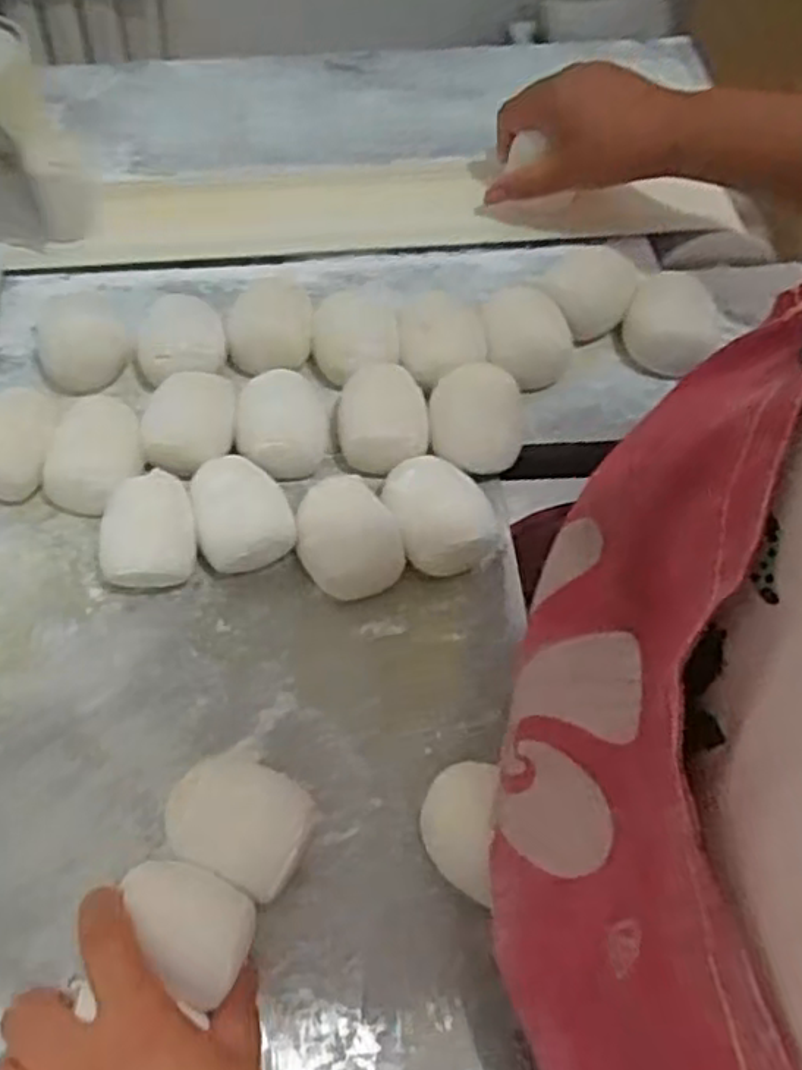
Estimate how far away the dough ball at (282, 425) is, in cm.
51.6
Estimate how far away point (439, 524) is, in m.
0.465
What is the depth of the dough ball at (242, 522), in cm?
48.2
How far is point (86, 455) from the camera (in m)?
0.485
